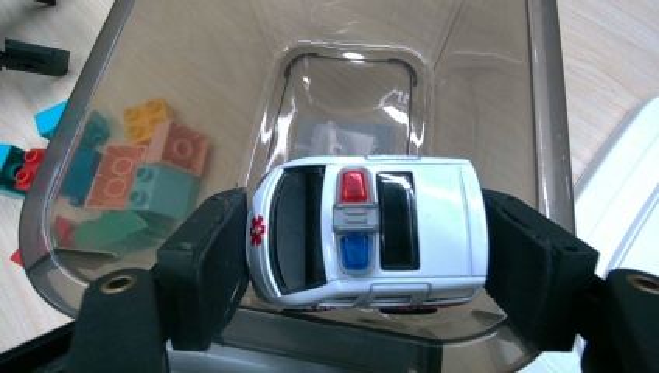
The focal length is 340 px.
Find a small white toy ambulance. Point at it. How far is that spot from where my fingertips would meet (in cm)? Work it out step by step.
Where the fingertips would meet: at (355, 205), depth ≈ 11.2 cm
Small white toy ambulance: at (367, 224), depth ≈ 7.3 cm
Ahead = object depth − fingertip depth = 7.3 − 11.2 = -3.9 cm
Right of the fingertips ≈ -0.1 cm
Down from the fingertips ≈ 0.2 cm
Total distance = √(ahead² + right² + down²) = √((-3.9)² + (-0.1)² + 0.2²) = 3.9 cm
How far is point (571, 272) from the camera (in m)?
0.064
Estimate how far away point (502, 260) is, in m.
0.080
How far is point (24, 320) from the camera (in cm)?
22.2
